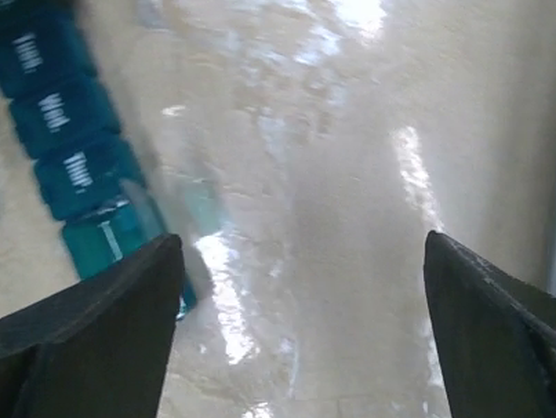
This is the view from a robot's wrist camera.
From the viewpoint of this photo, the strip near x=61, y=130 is 23 centimetres away.
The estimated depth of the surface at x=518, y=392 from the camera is 8 centimetres.
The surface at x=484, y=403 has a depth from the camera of 10 centimetres.
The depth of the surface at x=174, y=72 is 25 centimetres.
